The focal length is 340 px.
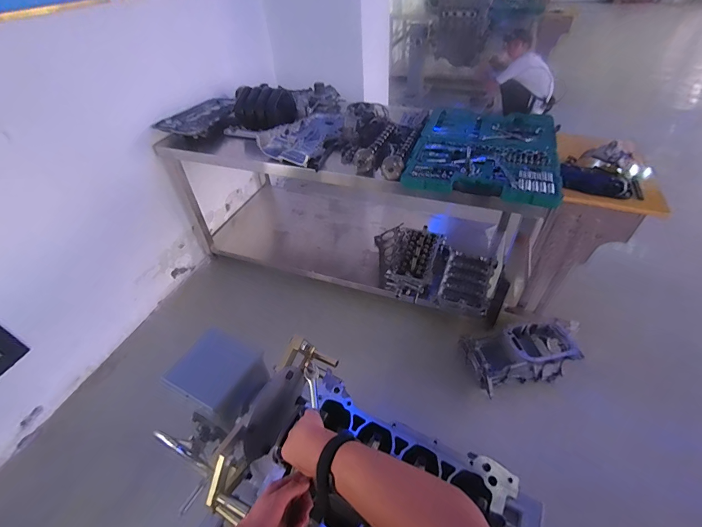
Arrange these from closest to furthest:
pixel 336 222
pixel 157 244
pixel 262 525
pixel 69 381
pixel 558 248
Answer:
pixel 262 525 → pixel 558 248 → pixel 69 381 → pixel 157 244 → pixel 336 222

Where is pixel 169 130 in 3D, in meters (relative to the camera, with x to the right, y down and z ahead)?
(-0.832, -0.610, 1.580)

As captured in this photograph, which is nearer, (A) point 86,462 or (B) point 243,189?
(A) point 86,462

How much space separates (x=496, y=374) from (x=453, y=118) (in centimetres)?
114.5

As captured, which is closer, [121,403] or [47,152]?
[47,152]

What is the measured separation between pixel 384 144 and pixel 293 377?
3.524 feet

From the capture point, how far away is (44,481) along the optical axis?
1.446 metres

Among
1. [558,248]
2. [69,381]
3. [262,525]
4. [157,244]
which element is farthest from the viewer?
[157,244]

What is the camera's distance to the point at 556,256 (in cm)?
140.7

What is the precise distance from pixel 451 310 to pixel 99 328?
1.677 metres

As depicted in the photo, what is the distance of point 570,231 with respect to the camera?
4.338 ft

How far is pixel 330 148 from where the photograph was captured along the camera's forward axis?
1517 millimetres

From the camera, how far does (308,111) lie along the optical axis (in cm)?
165.9

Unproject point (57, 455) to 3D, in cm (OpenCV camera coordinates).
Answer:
(-126.4, 82.7, 148.1)

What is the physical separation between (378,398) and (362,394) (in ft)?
0.289

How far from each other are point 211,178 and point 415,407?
5.547 feet

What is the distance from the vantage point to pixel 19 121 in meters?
1.354

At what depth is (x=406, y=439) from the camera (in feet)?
2.051

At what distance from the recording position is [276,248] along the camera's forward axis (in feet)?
7.125

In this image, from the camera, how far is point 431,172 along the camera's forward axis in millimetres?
1246

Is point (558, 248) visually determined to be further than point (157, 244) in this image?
No

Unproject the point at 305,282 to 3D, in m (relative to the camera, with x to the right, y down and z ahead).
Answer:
(-0.257, 0.108, 1.941)

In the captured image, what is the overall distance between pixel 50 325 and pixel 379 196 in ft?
6.269
